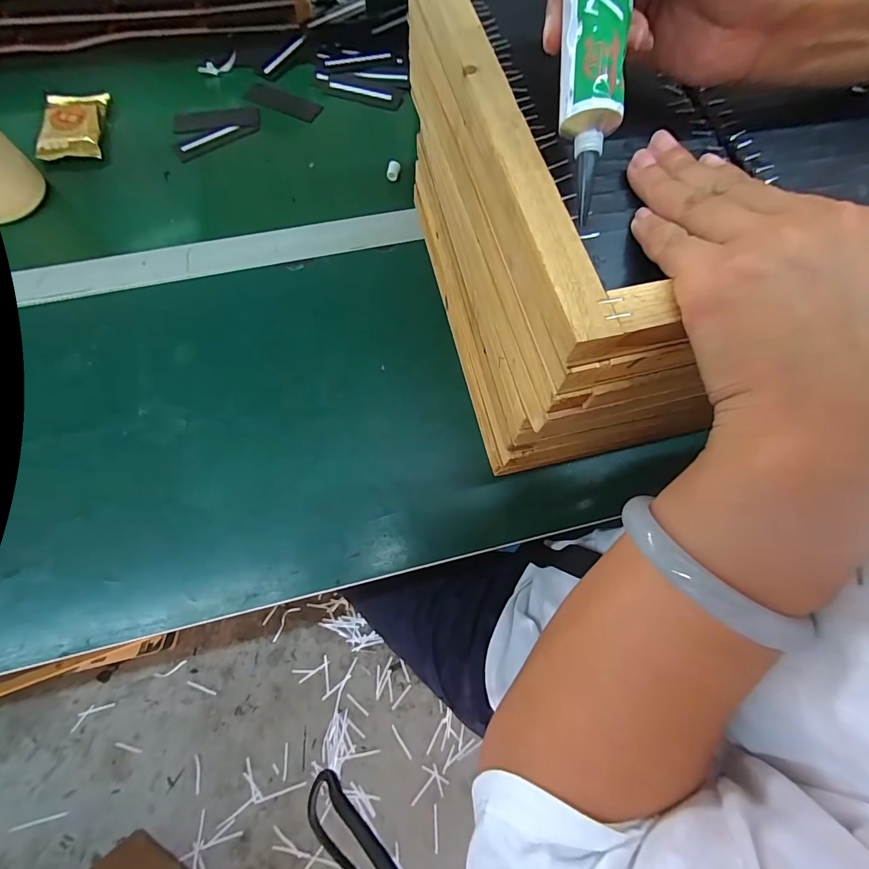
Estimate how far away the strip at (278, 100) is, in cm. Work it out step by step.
Edge pixels: (248, 89), (320, 114)
Actual span ≈ 8.8 cm
Span in pixels = √((320 - 248)² + (114 - 89)²) = 76 px
Focal length ≈ 410 px
Depth = focal length × actual span / span in pixels = 410 × 8.8 / 76 = 47.5 cm
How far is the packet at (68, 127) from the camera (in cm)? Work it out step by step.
Edge pixels: (36, 157), (109, 94)
Actual span ≈ 10.6 cm
Span in pixels = √((109 - 36)² + (157 - 94)²) = 96 px
Depth = focal length × actual span / span in pixels = 410 × 10.6 / 96 = 45.3 cm
